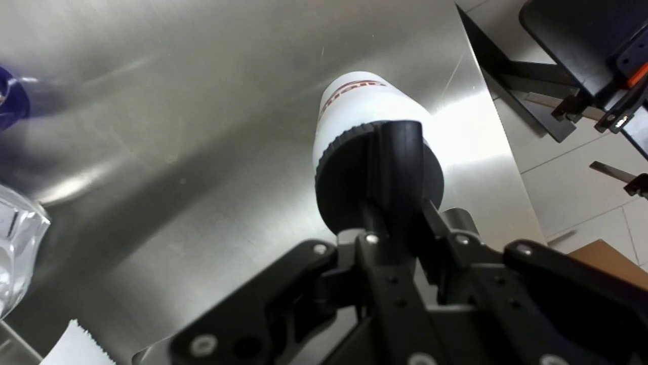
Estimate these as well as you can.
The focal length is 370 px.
[INFO] the surface at (190, 222) to the surface at (306, 28) dist: 28.4 cm
[INFO] distance from the surface at (69, 129) to the surface at (279, 191): 26.3 cm
[INFO] the surface at (68, 212) / the surface at (308, 68) distance: 36.5 cm
[INFO] the surface at (69, 129) depth from viewpoint: 44.8 cm
[INFO] the surface at (306, 28) depth (from camera): 40.4 cm
[INFO] further back: the surface at (308, 68) or the surface at (68, 212): the surface at (68, 212)
[INFO] camera depth of the surface at (279, 191): 47.0 cm
